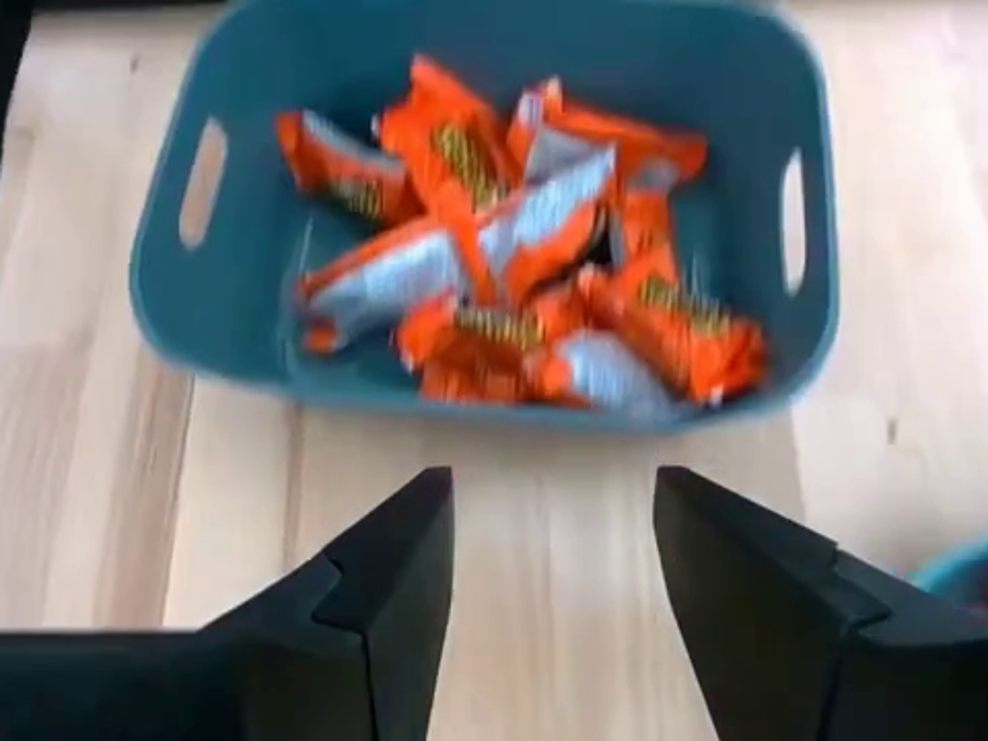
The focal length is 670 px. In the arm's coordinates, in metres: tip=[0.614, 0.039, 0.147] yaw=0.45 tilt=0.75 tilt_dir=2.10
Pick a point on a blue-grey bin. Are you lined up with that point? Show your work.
Blue-grey bin: at (492, 227)
Spot straight below the gripper: (558, 574)
Error right in the picture ≈ -0.021 m
Error up in the picture ≈ 0.120 m
Picture right, in the arm's axes = (cos(yaw), sin(yaw)) = (cos(0.45), sin(0.45)) = (0.900, 0.435)
Picture up, in the arm's axes = (-sin(yaw), cos(yaw)) = (-0.435, 0.900)
Move = error right · picture right + error up · picture up = -0.021 · (0.900, 0.435) + 0.120 · (-0.435, 0.900) = (-0.071, 0.099) m
Target = tip + move = (0.614, 0.039) + (-0.071, 0.099) = (0.543, 0.138) m
Distance to move = √((-0.071)² + 0.099²) = 0.122 m
Lined up (within 0.02 m)? 0.122 ≥ 0.02, so no
